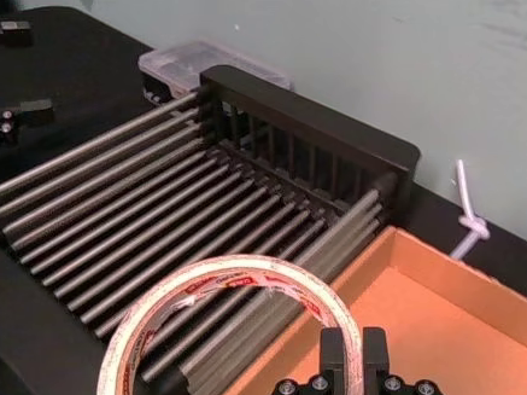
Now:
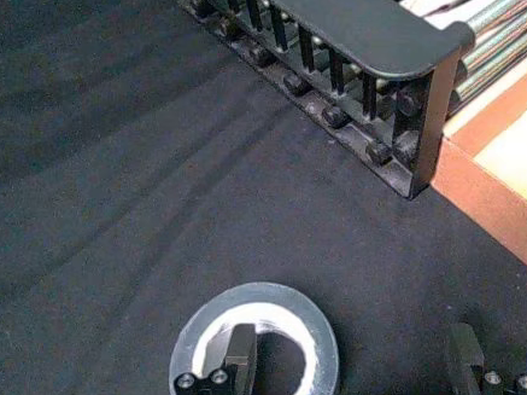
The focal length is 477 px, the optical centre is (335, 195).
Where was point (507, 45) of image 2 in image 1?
[236, 351]
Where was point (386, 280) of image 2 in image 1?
out of view
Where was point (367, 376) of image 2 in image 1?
out of view
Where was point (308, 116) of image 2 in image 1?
out of view
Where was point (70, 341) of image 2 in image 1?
out of view
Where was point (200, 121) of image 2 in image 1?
out of view
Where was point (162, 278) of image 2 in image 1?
out of view
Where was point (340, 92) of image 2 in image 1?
out of view
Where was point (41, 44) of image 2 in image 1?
out of view
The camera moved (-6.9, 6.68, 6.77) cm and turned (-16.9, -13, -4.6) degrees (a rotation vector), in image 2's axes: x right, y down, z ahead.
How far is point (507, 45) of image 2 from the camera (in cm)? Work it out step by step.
Same point in image 1: (236, 351)
Lens distortion: small
Corrected for the turn = (236, 351) rotated by (16.9, 13, 4.6) degrees = (342, 199)
Disparity in x = 342 - 507 = -165 px
Pixels from centre = 342 - 335 = 7 px
Depth = (focal length * move right - pixels from centre * move ahead) / disparity = (477 * (-6.9) - 7 * 6.77) / (-165) = (-3291.3 - 47.39) / (-165) = -3338.69 / (-165) = 20.2 cm
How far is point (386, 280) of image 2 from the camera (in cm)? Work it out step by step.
Same point in image 1: out of view, so can't triangulate
Depth by eye ≈ 20.0 cm
